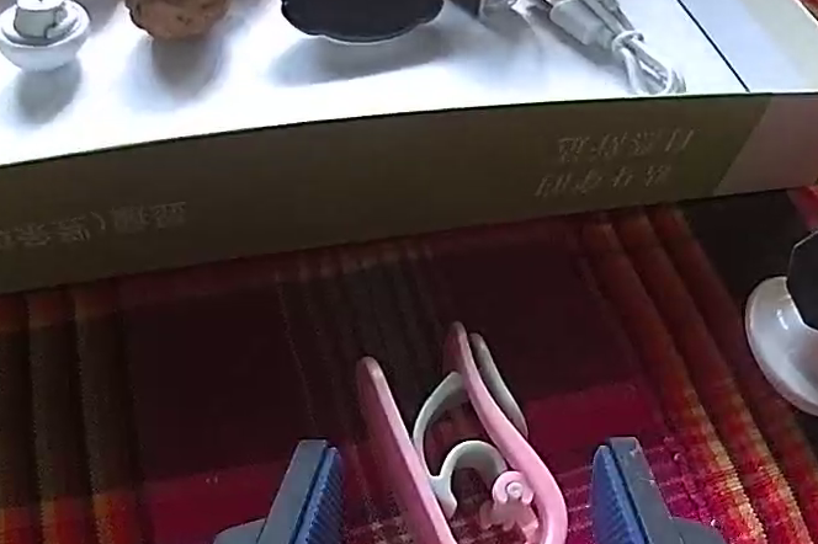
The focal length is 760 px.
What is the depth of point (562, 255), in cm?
16.7
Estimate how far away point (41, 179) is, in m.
0.114
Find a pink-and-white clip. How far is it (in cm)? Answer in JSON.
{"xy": [525, 499], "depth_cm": 12.6}
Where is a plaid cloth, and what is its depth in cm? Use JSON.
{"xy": [11, 499], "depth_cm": 11.5}
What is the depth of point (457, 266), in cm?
16.0
